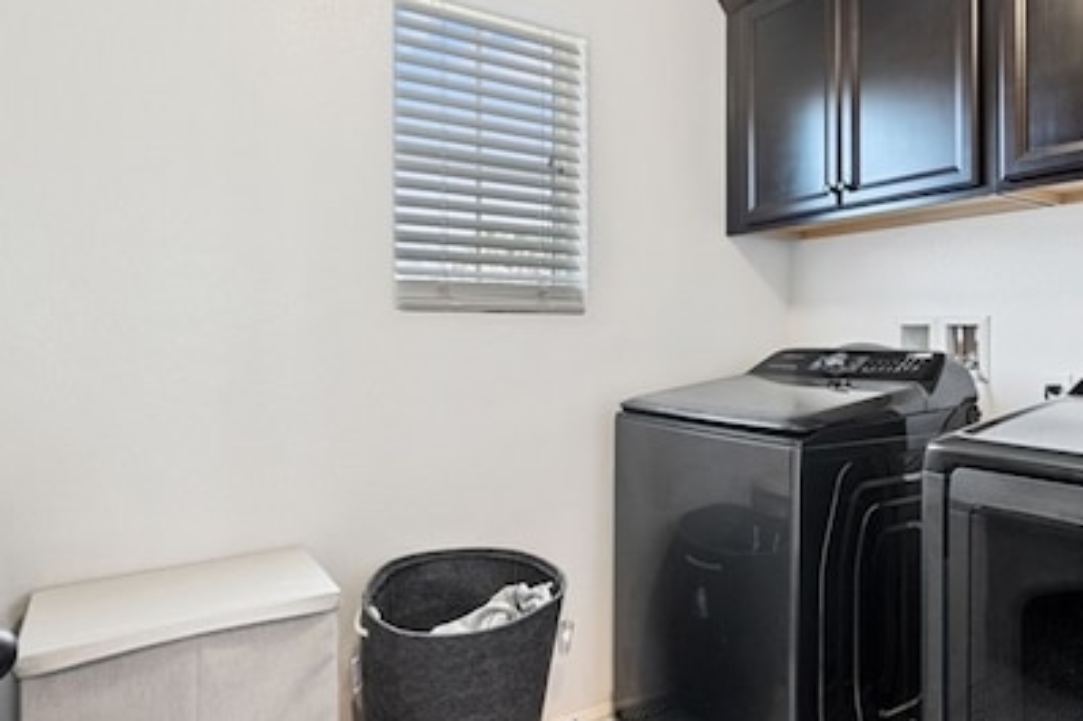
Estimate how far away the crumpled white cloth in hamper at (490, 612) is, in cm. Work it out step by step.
Opposite edges: (440, 635), (549, 581)
Actual span ≈ 29.3 cm
Apparent span = sqrt((549 - 440)^2 + (635 - 581)^2) = 122 px
Focal length ≈ 710 px
Depth = focal length * actual span / apparent span = 710 * 29.3 / 122 = 170.5 cm
